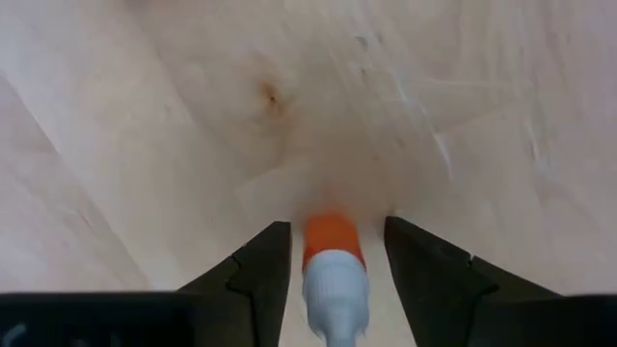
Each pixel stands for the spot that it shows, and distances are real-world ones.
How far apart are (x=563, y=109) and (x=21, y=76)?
168 mm

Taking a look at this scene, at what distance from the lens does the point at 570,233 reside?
0.110 metres

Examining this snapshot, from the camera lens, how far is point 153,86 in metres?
0.095

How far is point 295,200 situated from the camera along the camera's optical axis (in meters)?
0.106

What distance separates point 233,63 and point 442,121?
67 mm

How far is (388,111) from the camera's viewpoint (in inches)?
3.82

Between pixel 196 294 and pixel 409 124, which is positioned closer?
pixel 196 294

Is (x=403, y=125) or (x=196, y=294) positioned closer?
(x=196, y=294)

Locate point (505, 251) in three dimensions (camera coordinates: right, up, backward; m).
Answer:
(0.070, -0.028, -0.112)

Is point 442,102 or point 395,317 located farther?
point 395,317

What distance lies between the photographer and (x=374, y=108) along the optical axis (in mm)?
97

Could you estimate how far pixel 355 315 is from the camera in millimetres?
76

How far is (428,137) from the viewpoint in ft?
0.327

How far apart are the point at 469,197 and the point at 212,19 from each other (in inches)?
3.89

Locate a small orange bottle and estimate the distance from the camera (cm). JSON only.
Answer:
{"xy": [331, 253], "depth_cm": 8.8}

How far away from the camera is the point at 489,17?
0.089 metres

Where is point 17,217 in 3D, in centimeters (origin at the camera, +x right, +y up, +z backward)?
(-10.4, -1.5, -10.9)
